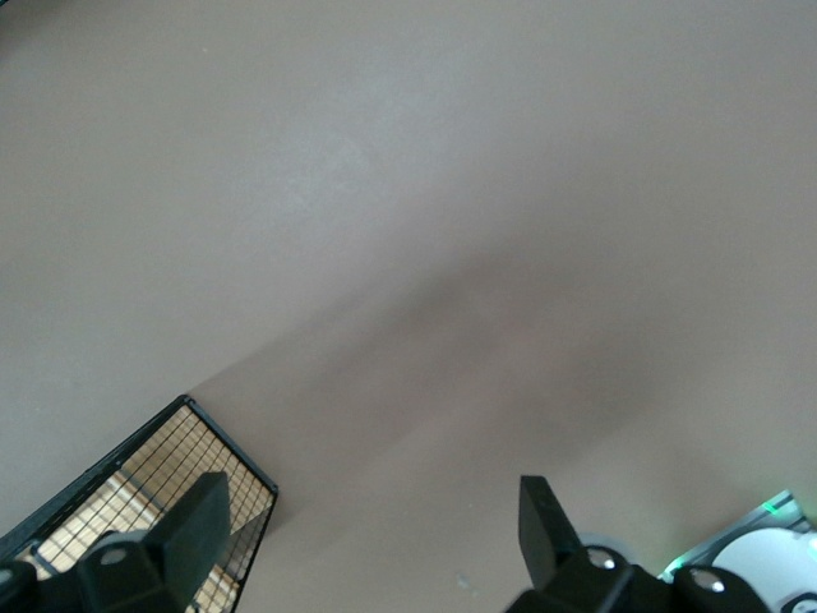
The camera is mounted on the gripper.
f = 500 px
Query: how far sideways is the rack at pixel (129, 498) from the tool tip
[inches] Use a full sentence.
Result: To line the gripper up with the rack at pixel (129, 498), it needs to move 8.5 in left.
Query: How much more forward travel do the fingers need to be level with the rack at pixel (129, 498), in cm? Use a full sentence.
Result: Only counting the approach direction, the rack at pixel (129, 498) is forward of the fingertip plane by 22.2 cm.
